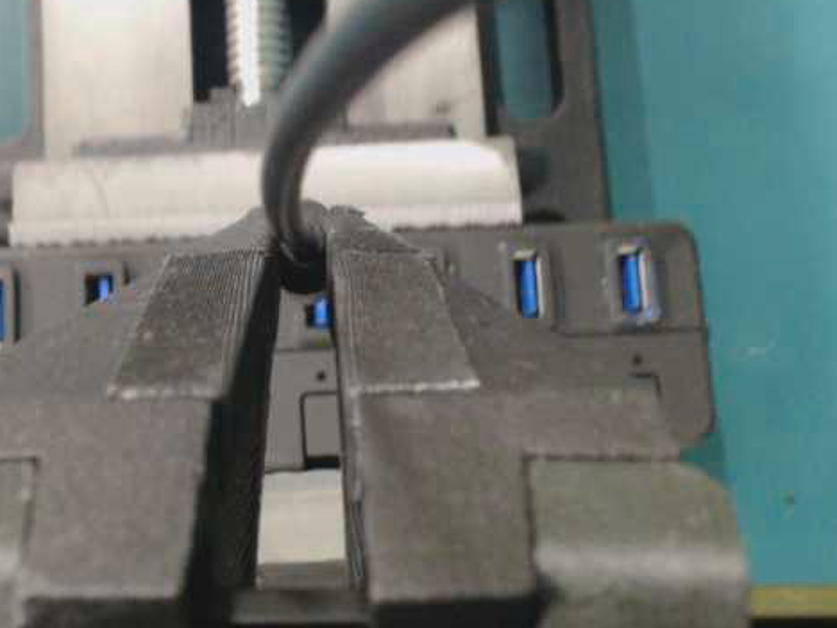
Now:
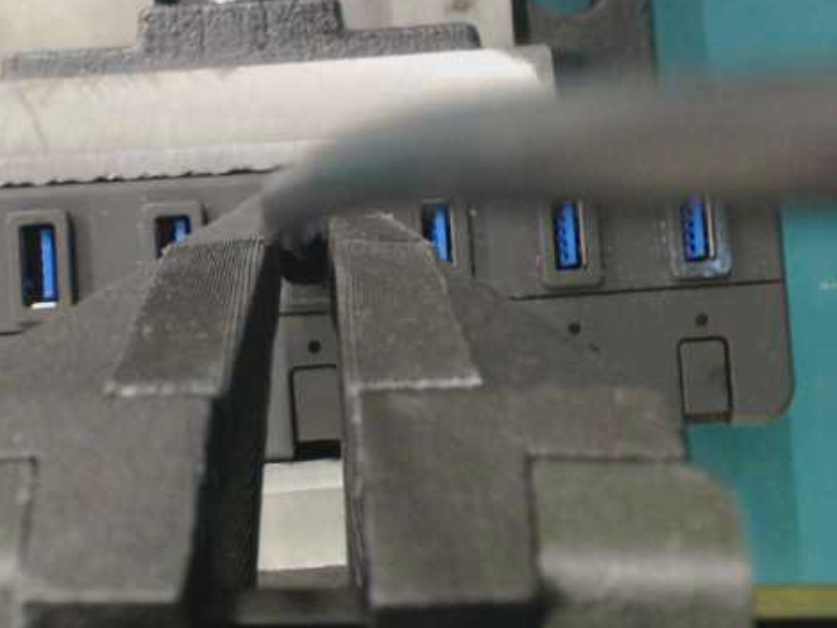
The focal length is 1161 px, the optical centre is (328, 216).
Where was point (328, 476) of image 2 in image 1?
[330, 484]
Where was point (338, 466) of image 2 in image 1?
[339, 472]
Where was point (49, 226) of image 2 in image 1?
[108, 275]
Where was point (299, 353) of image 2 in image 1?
[308, 381]
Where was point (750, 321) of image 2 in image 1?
[676, 361]
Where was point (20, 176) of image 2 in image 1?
[86, 236]
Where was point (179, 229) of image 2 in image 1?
hidden
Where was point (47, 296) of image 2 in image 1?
hidden
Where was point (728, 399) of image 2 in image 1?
hidden
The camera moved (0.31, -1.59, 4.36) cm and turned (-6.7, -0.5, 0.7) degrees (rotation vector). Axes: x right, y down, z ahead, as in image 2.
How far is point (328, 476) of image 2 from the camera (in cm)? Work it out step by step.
Same point in image 1: (330, 484)
Lens distortion: small
With the camera's turn undone = (330, 484) rotated by (6.7, 0.5, -0.7) degrees = (342, 344)
Disparity in y = 344 - 476 = -132 px
Pixels from centre = 344 - 216 = 128 px
Depth = (focal length × move down - pixels from centre × move ahead) / disparity = (1161 × (-1.59) - 128 × 4.36) / (-132) = (-1845.99 - 558.08) / (-132) = -2404.07 / (-132) = 18.2 cm
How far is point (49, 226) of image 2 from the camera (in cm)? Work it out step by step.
Same point in image 1: (108, 275)
Lens distortion: small
With the camera's turn undone = (108, 275) rotated by (6.7, 0.5, -0.7) degrees = (118, 142)
Disparity in y = 142 - 226 = -84 px
Pixels from centre = 142 - 216 = -74 px
Depth = (focal length × move down - pixels from centre × move ahead) / disparity = (1161 × (-1.59) - (-74) × 4.36) / (-84) = (-1845.99 - (-322.64)) / (-84) = -1523.35 / (-84) = 18.1 cm
